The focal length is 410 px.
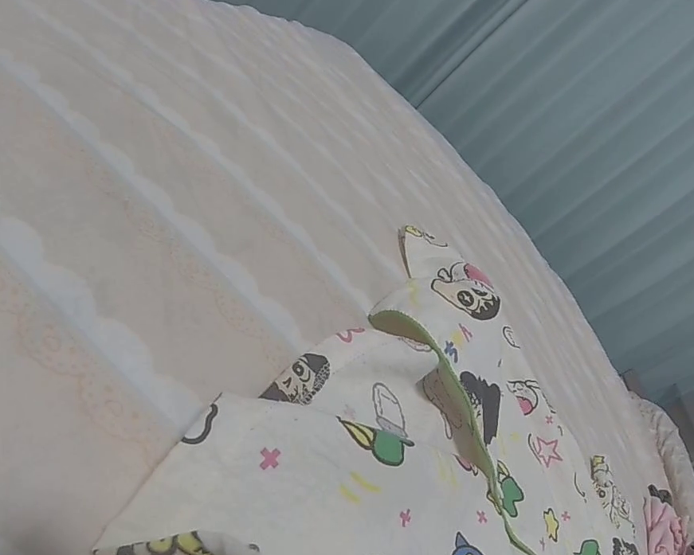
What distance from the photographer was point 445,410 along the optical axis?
0.763ft

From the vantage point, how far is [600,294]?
1.516 meters

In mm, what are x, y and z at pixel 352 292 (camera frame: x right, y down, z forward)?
(3, 9, 262)

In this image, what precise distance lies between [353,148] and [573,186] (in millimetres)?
1234

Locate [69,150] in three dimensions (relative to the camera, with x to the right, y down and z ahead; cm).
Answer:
(-12.6, -6.9, 17.3)

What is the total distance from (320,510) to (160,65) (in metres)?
0.337

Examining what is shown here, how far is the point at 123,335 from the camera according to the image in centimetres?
12.9

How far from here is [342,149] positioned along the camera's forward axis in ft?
1.447

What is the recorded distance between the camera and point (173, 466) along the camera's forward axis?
0.102 meters

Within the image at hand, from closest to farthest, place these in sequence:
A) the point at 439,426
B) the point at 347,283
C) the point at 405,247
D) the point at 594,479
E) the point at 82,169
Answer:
the point at 82,169, the point at 439,426, the point at 347,283, the point at 405,247, the point at 594,479

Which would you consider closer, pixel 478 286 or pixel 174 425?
pixel 174 425

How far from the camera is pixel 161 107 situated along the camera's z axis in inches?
10.11

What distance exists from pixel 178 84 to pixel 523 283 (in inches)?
23.65

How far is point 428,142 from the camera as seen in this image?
0.911m

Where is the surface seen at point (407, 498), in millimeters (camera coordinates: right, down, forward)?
(28, 87, 153)

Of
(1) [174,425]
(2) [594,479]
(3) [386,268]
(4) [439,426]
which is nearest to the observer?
(1) [174,425]

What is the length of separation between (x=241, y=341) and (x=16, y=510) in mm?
109

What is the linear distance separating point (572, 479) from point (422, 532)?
269mm

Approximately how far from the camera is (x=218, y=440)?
0.360 ft

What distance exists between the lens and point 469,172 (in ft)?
3.618

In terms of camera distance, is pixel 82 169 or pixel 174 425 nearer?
pixel 174 425

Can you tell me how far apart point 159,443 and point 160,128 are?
19.9 cm

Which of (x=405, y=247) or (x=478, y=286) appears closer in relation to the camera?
(x=478, y=286)
